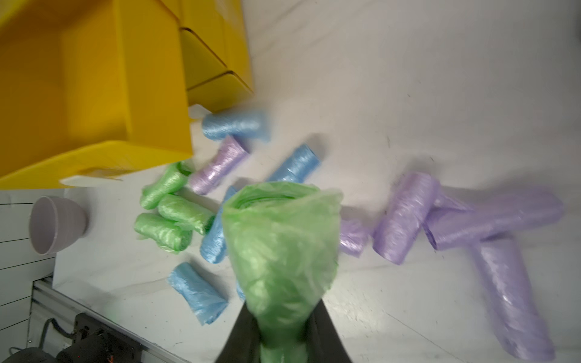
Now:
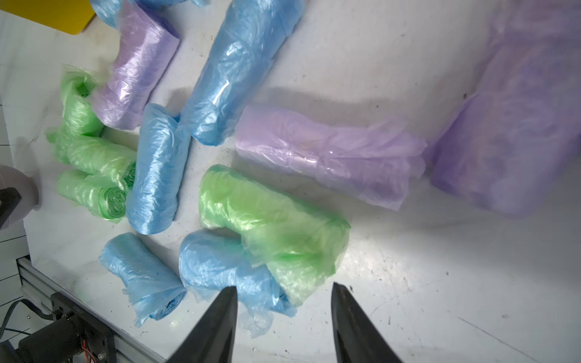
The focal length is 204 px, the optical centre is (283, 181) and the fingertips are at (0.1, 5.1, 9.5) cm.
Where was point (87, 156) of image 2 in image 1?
[175, 209]
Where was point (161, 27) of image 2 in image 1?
[242, 149]
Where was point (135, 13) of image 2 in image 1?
[233, 143]
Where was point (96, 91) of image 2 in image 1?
[196, 174]
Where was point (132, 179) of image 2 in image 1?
[208, 227]
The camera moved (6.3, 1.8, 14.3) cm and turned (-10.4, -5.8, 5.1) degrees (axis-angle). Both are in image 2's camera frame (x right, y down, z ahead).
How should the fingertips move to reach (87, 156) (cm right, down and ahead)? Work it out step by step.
Match in image 1: (175, 209)
Lens distortion: small
Corrected for the turn = (175, 209) rotated by (10.4, 5.8, -5.1) degrees = (202, 179)
Disparity in x = 202 - 87 = 115 px
Pixels from centre = 202 - 283 = -81 px
Depth = (focal length × move right - pixels from centre × move ahead) / disparity = (204 × 6.3 - (-81) × 14.3) / 115 = (1285.2 - (-1158.3)) / 115 = 2443.5 / 115 = 21.2 cm
Right of the camera = (x - centre x) × depth / focal length = (87 - 283) × 21.2 / 204 = -20.4 cm
Down from the camera = (y - centre y) × depth / focal length = (156 - 181) × 21.2 / 204 = -2.6 cm
Offset = (right, down, depth) - fingertips = (-20.4, -2.6, 21.2) - (0.1, 5.1, 9.5) = (-20.5, -7.7, 11.7) cm
Between the fingers? no
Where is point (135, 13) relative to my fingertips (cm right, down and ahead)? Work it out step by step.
Match in image 1: (233, 143)
Lens distortion: small
Corrected for the turn = (233, 143) rotated by (10.4, 5.8, -5.1) degrees = (248, 108)
Disparity in x = 248 - 135 = 113 px
Pixels from centre = 248 - 283 = -35 px
Depth = (focal length × move right - pixels from centre × move ahead) / disparity = (204 × 6.3 - (-35) × 14.3) / 113 = (1285.2 - (-500.5)) / 113 = 1785.7 / 113 = 15.8 cm
Right of the camera ≈ -11.5 cm
Down from the camera ≈ -12.2 cm
Offset = (right, down, depth) - fingertips = (-11.5, -12.2, 15.8) - (0.1, 5.1, 9.5) = (-11.6, -17.3, 6.3) cm
Between the fingers? no
